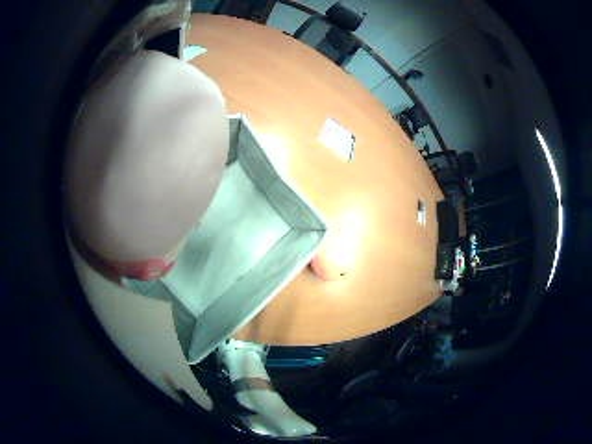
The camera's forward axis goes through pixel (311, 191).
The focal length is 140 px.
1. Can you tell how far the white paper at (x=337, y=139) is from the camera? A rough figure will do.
About 52 cm
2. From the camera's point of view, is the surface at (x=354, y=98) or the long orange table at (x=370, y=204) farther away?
The surface at (x=354, y=98)
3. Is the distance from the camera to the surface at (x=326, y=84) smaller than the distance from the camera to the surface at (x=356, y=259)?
No
